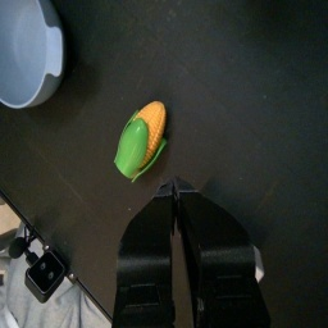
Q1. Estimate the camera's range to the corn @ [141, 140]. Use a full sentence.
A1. Seen from the camera, the corn @ [141, 140] lies at a depth of 236 mm.

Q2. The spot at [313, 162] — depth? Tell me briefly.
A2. The spot at [313, 162] sits 221 mm from the camera.

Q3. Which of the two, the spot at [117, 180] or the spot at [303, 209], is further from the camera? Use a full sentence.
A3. Between the spot at [117, 180] and the spot at [303, 209], the more distant from the lens is the spot at [117, 180].

